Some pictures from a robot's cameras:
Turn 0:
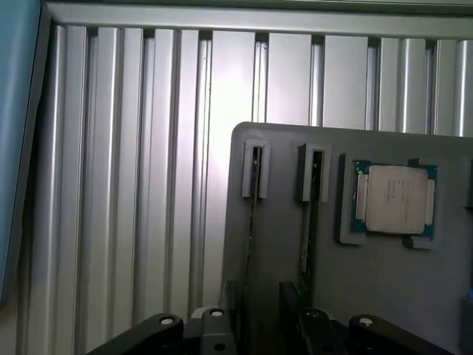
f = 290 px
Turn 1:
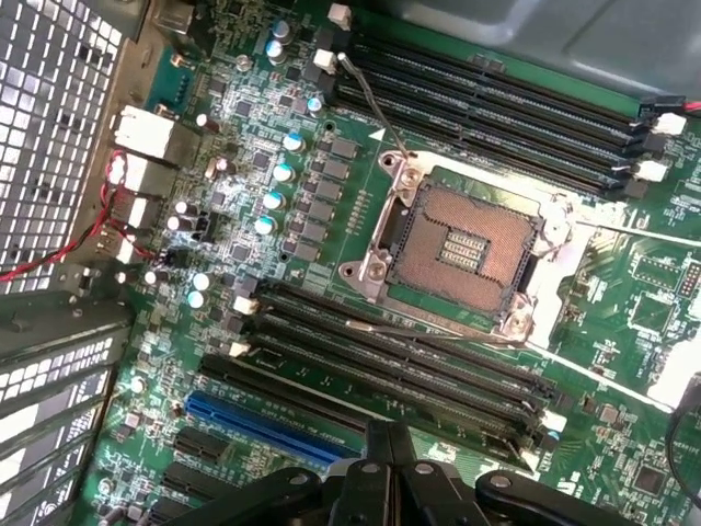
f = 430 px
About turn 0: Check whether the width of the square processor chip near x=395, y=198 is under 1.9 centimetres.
No
